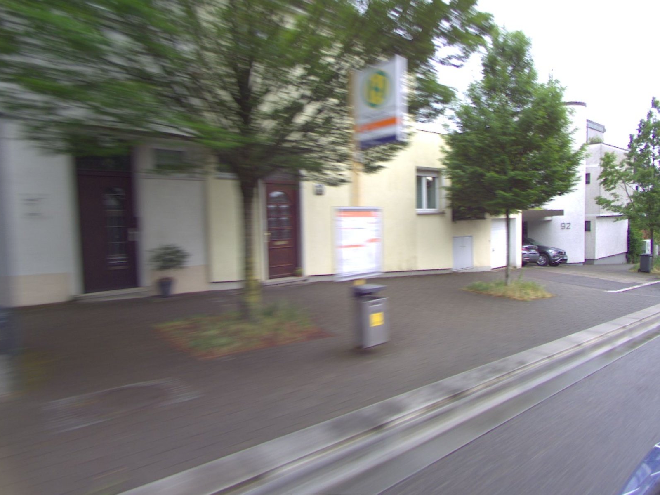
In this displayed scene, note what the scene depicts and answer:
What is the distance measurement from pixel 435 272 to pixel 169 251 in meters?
9.16

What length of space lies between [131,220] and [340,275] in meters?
5.09

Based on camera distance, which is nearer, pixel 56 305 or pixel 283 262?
pixel 56 305

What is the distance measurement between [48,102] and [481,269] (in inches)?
603

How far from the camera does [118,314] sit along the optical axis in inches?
264

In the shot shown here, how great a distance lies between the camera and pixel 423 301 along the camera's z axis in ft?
29.5

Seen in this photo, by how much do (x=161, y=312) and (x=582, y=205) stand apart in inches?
922

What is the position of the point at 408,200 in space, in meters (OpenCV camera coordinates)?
(2.54, -1.45, 13.13)

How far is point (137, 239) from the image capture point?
822cm

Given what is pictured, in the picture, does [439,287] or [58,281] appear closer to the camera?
[58,281]

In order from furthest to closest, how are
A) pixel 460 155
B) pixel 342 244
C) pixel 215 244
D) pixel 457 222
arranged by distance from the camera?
pixel 457 222 → pixel 460 155 → pixel 215 244 → pixel 342 244

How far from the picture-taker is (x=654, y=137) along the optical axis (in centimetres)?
1883

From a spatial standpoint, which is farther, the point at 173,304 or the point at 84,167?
the point at 84,167

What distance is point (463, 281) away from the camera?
12.6m

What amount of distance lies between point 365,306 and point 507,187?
5423 millimetres

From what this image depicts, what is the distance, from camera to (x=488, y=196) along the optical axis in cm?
1072

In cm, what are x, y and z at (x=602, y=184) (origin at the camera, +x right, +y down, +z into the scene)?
(1622, -362, 2401)

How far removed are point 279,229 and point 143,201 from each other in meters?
3.97

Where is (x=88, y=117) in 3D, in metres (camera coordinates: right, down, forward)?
(-2.24, -1.16, 3.85)

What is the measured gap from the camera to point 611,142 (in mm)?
24526

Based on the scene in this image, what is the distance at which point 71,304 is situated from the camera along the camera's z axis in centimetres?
726

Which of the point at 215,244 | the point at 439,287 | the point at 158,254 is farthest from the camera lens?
the point at 439,287

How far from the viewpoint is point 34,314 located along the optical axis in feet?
21.6
